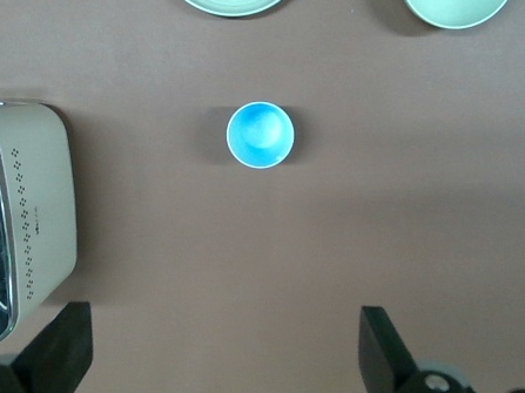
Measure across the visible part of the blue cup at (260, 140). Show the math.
True size ≈ 8.4 cm
Endpoints: (260, 102), (260, 168)
Size in the image = 168 - 102 = 66 px
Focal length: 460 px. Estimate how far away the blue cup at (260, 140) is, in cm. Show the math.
Distance = focal length * true size / size in the image = 460 * 8.4 / 66 = 58.5 cm
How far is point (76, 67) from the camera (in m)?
0.59
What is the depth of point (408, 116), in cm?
59.6
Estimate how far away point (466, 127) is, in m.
0.60
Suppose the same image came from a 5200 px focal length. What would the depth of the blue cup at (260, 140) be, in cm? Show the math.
Distance = focal length * true size / size in the image = 5200 * 8.4 / 66 = 661.8 cm
